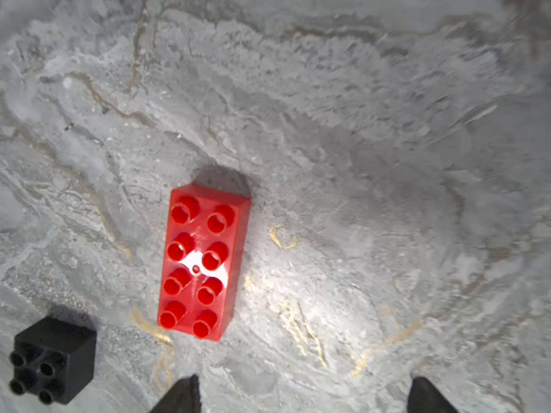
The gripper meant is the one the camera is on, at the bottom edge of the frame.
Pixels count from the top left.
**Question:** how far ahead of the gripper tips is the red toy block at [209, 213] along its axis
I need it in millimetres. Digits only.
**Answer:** 60

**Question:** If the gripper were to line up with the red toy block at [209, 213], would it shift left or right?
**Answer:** left

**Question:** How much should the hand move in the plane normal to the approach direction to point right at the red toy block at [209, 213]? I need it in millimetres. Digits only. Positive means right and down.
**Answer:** -42, -28

